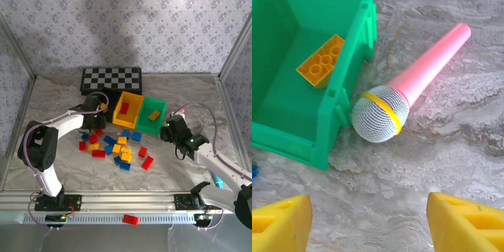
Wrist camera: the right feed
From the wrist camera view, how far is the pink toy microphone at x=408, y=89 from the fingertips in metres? 0.132 meters
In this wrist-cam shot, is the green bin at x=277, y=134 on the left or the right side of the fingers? left
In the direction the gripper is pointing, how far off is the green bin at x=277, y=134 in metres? 0.094 meters
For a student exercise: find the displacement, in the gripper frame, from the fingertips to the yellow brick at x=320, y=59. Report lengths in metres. left by 0.053 meters; up by 0.042 meters; forward by 0.170 meters
